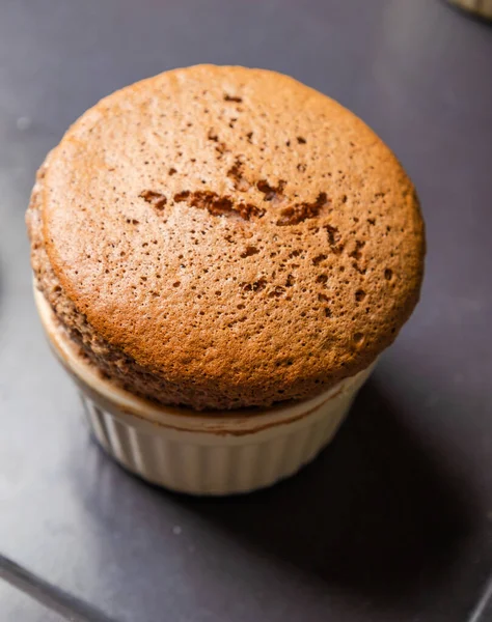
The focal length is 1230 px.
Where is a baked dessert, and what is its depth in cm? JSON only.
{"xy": [226, 243], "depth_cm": 28.6}
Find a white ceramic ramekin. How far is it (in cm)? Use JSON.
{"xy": [200, 433], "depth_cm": 29.7}
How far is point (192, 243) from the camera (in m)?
0.286
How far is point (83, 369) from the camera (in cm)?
29.6
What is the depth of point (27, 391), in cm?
35.7
